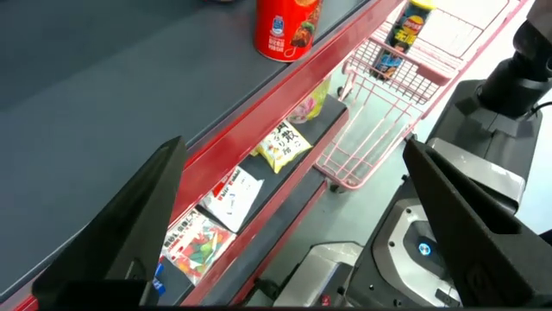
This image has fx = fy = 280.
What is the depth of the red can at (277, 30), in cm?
28.9
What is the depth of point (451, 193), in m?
0.09
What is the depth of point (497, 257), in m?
0.07
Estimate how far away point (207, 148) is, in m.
0.24
